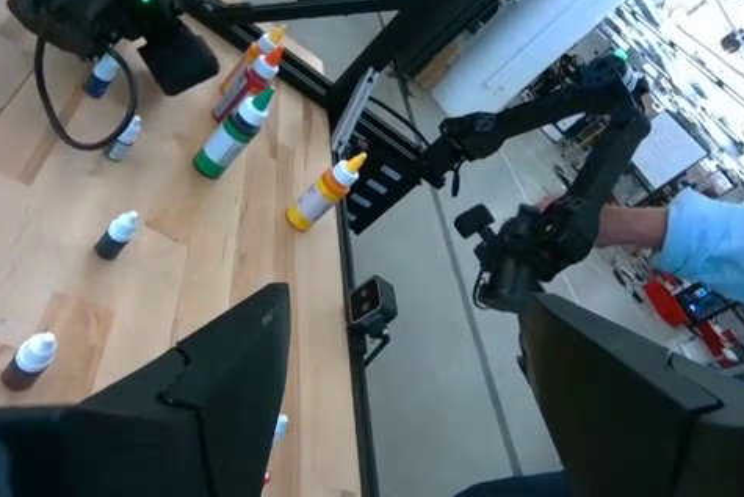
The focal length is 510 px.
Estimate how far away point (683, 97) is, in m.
4.310
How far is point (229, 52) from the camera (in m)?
0.700
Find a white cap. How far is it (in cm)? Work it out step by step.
Position in the image: (35, 355)
Edges: (21, 369), (54, 335)
Apparent size = √((54 − 21)² + (369 − 335)²) = 47 px
True size ≈ 2.5 cm
Distance = focal length × true size ÷ apparent size = 510 × 2.5 ÷ 47 = 27.1 cm
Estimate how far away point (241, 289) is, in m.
0.445
